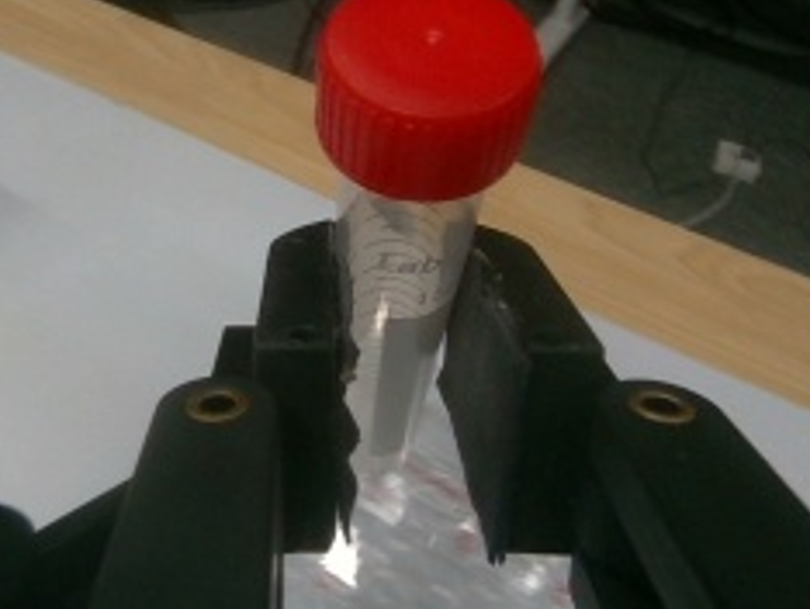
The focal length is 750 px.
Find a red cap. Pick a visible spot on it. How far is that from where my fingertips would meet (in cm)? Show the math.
Where the fingertips would meet: at (380, 306), depth ≈ 11.2 cm
Red cap: at (430, 53), depth ≈ 5.9 cm
Forward = object depth - fingertip depth = 5.9 - 11.2 = -5.3 cm
Right of the fingertips ≈ 0.0 cm
Down from the fingertips ≈ -2.4 cm
Distance = √(forward² + right² + down²) = √((-5.3)² + 0.0² + (-2.4)²) = 5.8 cm
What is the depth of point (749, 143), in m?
1.364
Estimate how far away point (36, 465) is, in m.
0.260
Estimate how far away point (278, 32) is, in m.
1.572
